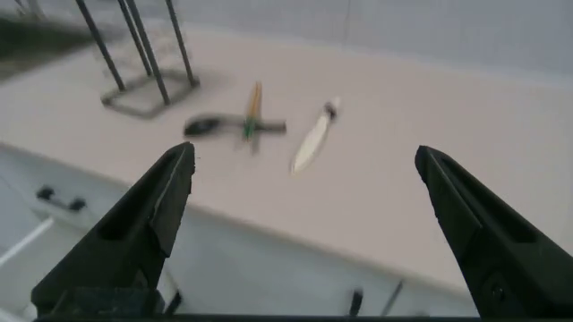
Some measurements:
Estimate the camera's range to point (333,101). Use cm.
51.9 centimetres

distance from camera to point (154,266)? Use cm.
8.5 centimetres

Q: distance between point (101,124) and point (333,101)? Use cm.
39.9 centimetres

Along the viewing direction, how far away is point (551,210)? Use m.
0.356 metres

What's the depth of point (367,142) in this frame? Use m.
0.448 metres

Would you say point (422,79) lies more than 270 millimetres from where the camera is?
Yep

